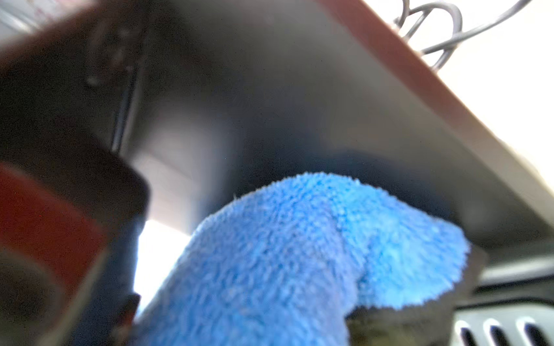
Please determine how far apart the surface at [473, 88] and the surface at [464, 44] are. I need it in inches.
Straight line: 1.7 inches.
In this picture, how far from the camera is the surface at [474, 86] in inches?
About 5.6 inches.
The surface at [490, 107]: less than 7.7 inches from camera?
Yes
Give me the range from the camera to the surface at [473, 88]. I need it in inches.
Around 5.6 inches.
